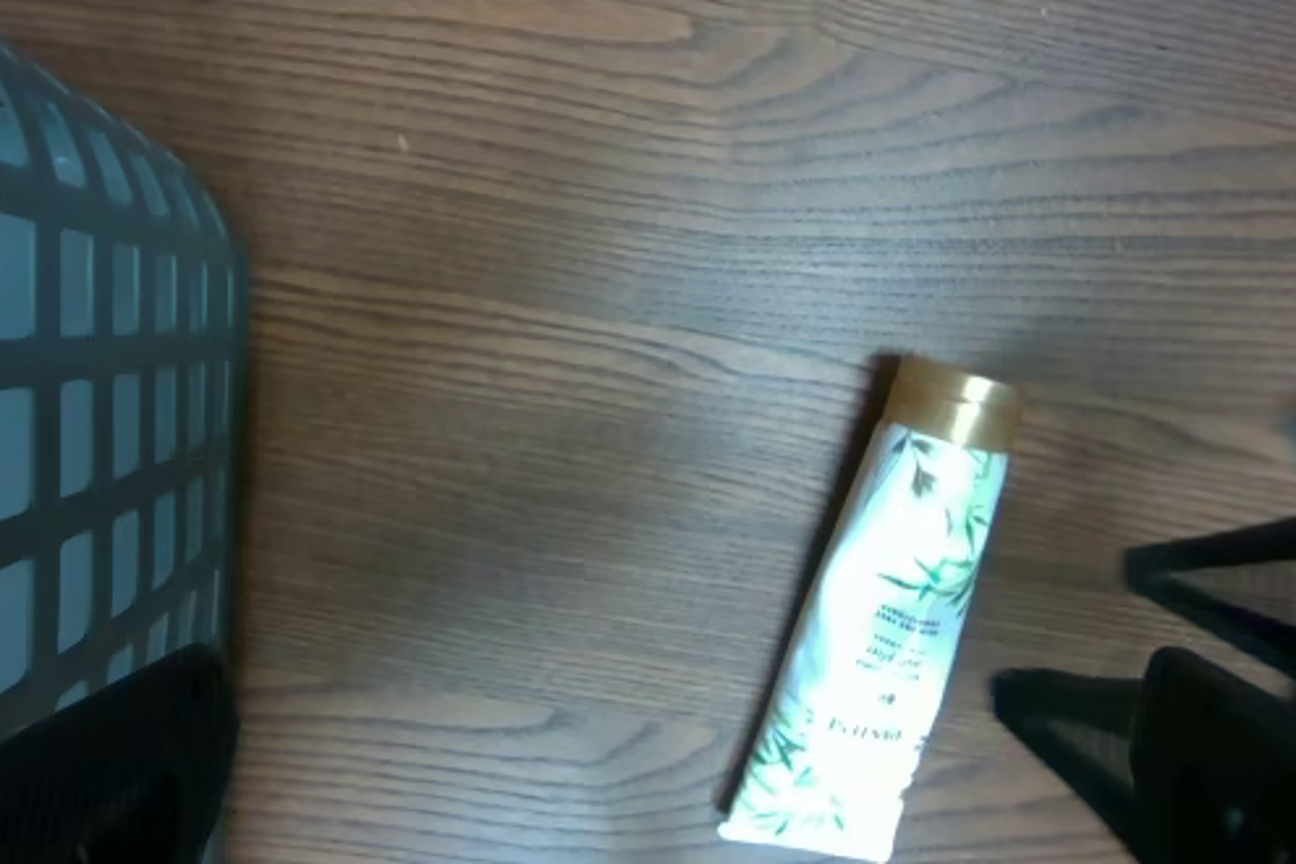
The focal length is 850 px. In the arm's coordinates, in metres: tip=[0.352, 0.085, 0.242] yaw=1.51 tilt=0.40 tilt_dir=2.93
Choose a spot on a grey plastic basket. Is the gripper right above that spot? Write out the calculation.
Grey plastic basket: pixel (43, 276)
Spot straight below the gripper: (628, 443)
Gap right in the picture ≈ -0.126 m
Gap up in the picture ≈ 0.053 m
Picture right, in the arm's axes = (cos(yaw), sin(yaw)) = (cos(1.51), sin(1.51)) = (0.061, 0.998)
Picture up, in the arm's axes = (-sin(yaw), cos(yaw)) = (-0.998, 0.061)
Move = gap right * picture right + gap up * picture up = -0.126 * (0.061, 0.998) + 0.053 * (-0.998, 0.061) = (-0.061, -0.123) m
Target = tip + move = (0.352, 0.085) + (-0.061, -0.123) = (0.291, -0.038) m
Distance to move = sqrt((-0.061)^2 + (-0.123)^2) = 0.137 m
Lined up (within 0.02 m)? 0.137 >= 0.02, so no
